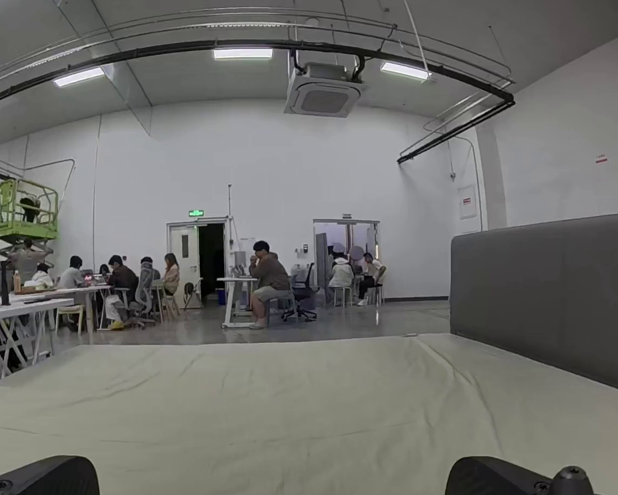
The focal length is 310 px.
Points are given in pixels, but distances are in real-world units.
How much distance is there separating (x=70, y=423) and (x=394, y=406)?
781 millimetres

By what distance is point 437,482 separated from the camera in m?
0.359

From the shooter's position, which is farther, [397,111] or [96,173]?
[397,111]

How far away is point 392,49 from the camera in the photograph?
514.3cm

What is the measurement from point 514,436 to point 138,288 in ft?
16.038

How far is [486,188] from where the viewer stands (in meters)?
7.083

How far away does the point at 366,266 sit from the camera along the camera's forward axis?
735.1 centimetres

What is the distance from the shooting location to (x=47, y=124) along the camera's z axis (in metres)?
6.038

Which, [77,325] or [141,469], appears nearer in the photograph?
[141,469]

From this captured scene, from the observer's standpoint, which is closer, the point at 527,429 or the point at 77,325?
the point at 527,429

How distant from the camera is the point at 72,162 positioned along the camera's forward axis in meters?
6.336

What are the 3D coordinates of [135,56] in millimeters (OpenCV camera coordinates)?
(-2045, -2570, 3075)

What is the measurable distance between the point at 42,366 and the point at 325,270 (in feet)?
22.277

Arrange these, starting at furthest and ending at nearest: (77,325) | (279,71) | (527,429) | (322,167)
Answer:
(322,167) → (279,71) → (77,325) → (527,429)

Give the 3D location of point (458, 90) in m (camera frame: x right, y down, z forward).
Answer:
(3.768, -4.040, 6.668)

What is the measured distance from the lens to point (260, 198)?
726.0 cm

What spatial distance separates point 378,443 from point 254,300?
3988 millimetres

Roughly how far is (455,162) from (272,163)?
16.756 ft

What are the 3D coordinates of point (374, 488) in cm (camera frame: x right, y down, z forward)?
(11.3, 35.2, 35.8)

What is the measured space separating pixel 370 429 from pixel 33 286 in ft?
9.844

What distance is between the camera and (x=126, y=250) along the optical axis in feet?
21.303

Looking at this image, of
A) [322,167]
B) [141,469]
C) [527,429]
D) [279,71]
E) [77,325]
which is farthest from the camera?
[322,167]

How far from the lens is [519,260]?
1063mm
